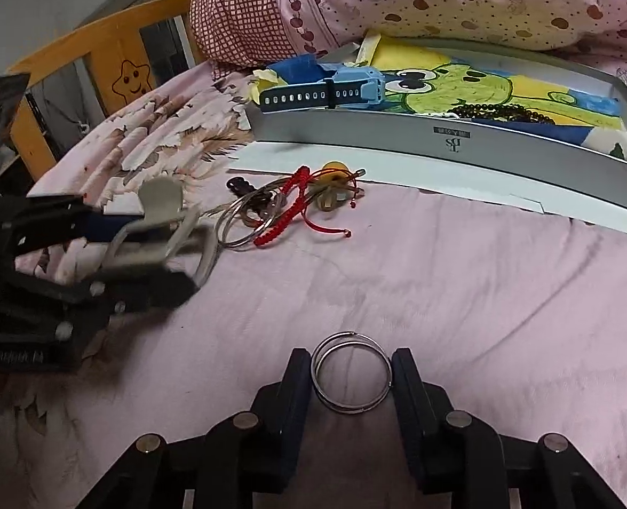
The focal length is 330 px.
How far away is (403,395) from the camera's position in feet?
0.303

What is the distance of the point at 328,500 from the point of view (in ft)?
0.279

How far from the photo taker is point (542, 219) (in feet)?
0.487

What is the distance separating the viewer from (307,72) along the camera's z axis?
32.7 cm

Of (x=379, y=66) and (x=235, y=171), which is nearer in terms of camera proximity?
(x=235, y=171)

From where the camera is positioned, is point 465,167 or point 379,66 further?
point 379,66

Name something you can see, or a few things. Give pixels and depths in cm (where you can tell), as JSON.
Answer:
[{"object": "dark bead string", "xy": [499, 112]}, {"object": "white sheet", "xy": [623, 223], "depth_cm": 13.1}, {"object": "grey tray", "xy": [463, 148], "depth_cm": 18.8}, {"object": "cartoon drawing", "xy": [468, 87], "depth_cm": 28.7}, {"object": "blue watch", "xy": [322, 93], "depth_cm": 22.2}]

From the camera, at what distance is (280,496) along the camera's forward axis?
8.9 centimetres

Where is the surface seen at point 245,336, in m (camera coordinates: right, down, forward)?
(-0.031, 0.036, 0.139)

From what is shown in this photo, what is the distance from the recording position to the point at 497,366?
103 mm

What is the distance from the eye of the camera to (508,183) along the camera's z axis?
6.93 inches

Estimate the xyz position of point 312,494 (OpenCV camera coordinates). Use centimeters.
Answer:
(-0.3, 7.9, 8.8)

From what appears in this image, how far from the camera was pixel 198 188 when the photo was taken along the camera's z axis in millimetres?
248

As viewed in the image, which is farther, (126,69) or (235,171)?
(126,69)

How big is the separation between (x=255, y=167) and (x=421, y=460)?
9.12 inches

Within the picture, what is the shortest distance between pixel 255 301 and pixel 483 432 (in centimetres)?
11.4

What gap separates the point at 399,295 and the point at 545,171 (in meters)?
0.130

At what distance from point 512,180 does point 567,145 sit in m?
0.046
